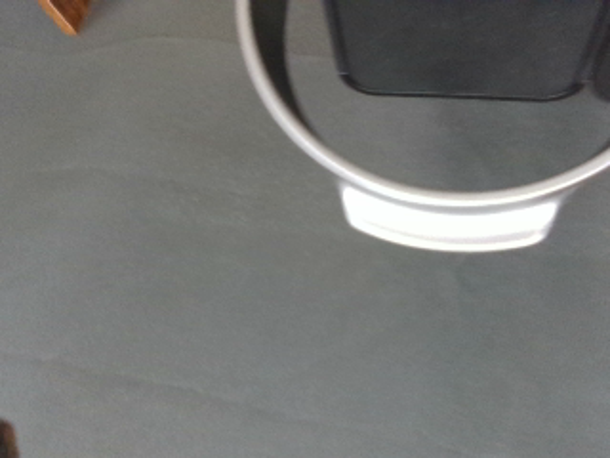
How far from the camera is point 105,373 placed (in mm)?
372

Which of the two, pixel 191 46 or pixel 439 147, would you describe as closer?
pixel 439 147

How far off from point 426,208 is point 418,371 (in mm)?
211

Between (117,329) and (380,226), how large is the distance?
0.28 meters

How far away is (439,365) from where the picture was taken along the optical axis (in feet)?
1.10

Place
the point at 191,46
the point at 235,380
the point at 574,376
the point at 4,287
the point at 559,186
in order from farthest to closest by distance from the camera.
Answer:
the point at 191,46
the point at 4,287
the point at 235,380
the point at 574,376
the point at 559,186

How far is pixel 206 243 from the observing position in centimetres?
40.3

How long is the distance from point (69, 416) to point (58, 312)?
7.1cm

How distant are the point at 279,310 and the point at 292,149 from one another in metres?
0.12

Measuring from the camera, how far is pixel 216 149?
434 mm

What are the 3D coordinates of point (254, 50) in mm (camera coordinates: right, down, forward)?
(-16, -48, 158)

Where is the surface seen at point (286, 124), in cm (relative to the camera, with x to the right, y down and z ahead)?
(-0.7, -2.7, 15.2)

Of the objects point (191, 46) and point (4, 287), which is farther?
point (191, 46)

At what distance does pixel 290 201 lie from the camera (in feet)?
1.34

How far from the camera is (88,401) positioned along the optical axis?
0.37 metres

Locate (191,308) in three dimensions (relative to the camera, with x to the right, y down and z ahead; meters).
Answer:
(-0.081, 0.053, 0.384)

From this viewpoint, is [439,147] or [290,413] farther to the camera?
[439,147]

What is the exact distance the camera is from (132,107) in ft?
1.52

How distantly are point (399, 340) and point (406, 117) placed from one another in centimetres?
16.1

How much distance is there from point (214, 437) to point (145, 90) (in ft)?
0.90

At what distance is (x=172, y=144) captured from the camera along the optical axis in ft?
1.44

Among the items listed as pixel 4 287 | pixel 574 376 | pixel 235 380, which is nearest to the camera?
pixel 574 376

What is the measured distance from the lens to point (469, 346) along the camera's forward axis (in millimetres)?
337
